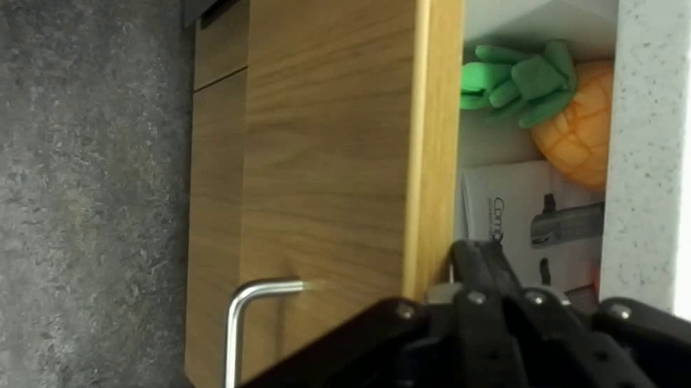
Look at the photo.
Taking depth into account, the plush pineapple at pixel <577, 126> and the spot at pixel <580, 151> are 0.7 inches apart.
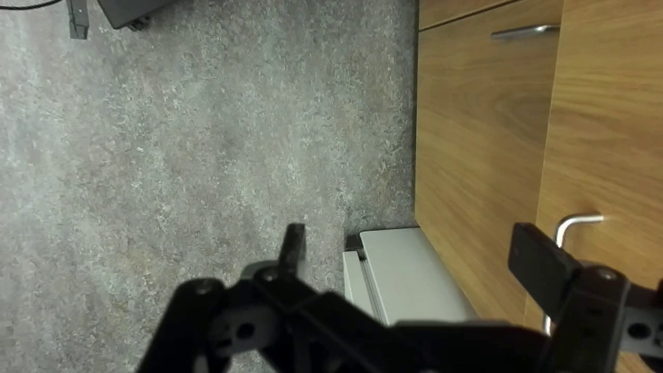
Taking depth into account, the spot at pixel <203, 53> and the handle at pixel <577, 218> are 35.2 inches apart.
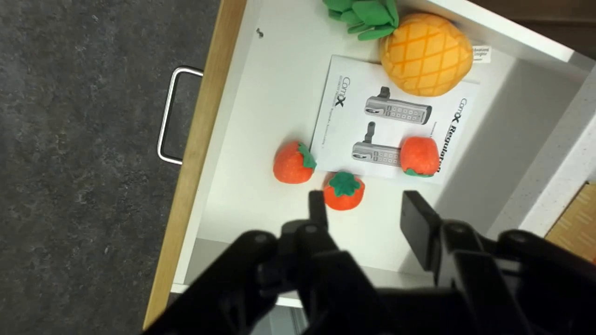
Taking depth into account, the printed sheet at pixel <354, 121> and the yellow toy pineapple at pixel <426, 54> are 4.8 inches apart.
